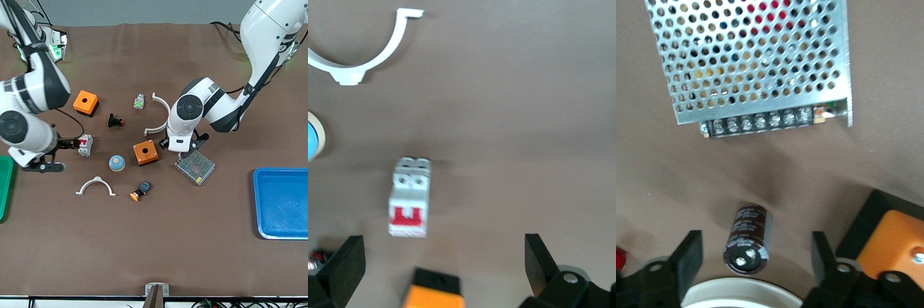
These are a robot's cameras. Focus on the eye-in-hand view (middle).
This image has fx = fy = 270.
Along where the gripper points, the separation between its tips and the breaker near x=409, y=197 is 11.3 cm.
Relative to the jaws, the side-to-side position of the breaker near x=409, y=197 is 4.2 cm left.
